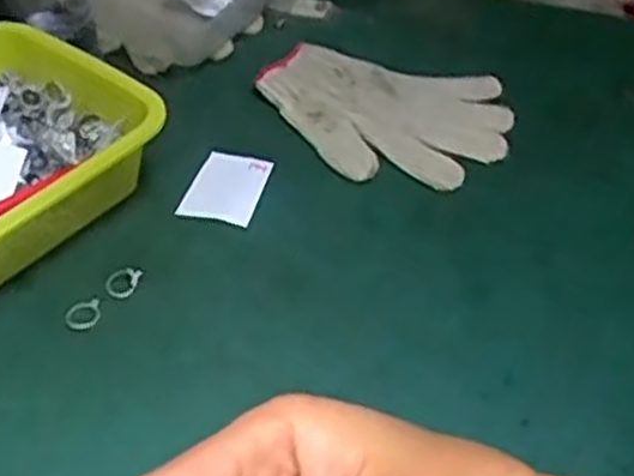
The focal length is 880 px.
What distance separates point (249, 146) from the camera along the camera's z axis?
701mm

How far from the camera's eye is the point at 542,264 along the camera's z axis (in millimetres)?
587

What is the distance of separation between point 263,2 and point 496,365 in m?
0.465

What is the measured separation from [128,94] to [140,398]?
22.4 centimetres

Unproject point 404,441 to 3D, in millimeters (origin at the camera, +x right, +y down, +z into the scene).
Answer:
(22, 50, 217)

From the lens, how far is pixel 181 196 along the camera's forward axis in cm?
65.6

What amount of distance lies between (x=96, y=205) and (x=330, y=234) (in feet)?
0.531

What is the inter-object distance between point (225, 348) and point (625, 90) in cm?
39.5

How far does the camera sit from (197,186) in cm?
66.2

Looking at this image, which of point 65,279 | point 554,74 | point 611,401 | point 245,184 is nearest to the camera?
point 611,401

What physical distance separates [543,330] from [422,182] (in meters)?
0.168

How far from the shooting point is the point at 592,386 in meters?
0.522

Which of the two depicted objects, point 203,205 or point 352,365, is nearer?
point 352,365

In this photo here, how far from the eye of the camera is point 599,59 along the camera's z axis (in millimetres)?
745

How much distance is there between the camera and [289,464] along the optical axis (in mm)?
212

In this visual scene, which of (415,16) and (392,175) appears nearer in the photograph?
(392,175)

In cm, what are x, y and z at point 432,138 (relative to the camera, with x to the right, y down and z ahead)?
(9.2, -7.9, 70.0)

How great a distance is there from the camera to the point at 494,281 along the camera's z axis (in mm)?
586

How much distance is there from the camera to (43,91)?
0.675 m

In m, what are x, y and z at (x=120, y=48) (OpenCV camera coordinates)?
(-0.173, -0.167, 0.791)

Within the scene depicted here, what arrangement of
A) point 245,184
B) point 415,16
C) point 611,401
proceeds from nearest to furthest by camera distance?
point 611,401 < point 245,184 < point 415,16

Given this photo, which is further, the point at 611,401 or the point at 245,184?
the point at 245,184

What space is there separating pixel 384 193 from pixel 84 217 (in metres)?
0.217
